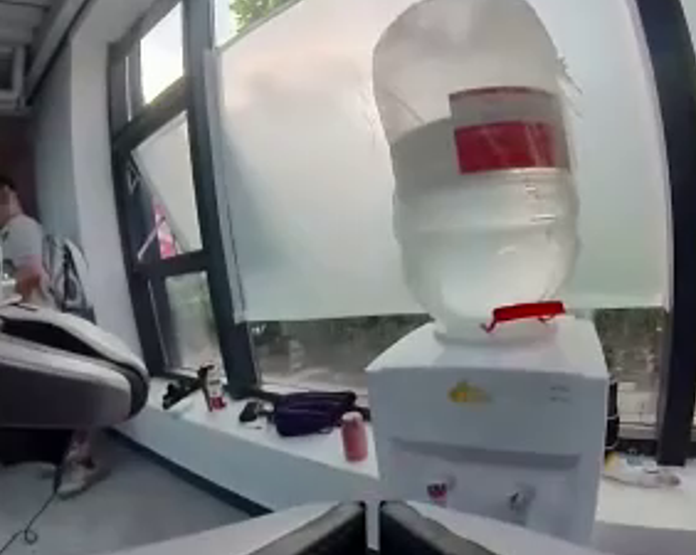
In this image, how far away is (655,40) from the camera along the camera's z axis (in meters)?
0.661

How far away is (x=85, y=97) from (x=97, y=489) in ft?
7.457

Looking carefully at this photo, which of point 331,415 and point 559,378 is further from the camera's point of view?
point 331,415

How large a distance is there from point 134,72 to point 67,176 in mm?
753

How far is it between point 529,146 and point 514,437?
352 mm

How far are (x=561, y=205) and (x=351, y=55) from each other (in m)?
1.088

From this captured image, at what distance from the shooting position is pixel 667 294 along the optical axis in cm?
74.9

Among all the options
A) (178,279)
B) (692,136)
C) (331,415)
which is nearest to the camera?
(692,136)

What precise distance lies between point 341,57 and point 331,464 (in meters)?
1.359

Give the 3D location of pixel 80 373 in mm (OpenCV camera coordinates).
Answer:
(-112, 37, 135)

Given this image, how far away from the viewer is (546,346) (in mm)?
444

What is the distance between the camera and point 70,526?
123.9 centimetres

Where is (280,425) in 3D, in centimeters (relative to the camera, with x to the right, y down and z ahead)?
(-24.9, 52.6, 126.5)

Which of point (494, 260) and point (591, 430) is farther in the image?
point (494, 260)

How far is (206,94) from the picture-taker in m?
1.636

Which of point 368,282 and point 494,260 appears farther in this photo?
point 368,282

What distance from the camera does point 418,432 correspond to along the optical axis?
0.464 metres

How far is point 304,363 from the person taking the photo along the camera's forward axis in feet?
5.122

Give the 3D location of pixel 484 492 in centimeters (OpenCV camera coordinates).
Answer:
(18.5, 28.9, 43.6)

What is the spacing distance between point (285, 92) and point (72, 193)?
5.035 feet

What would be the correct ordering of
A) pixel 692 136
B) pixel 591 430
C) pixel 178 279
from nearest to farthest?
pixel 591 430 < pixel 692 136 < pixel 178 279

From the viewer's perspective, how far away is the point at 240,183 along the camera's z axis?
1629mm

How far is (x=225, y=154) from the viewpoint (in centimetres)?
167.2
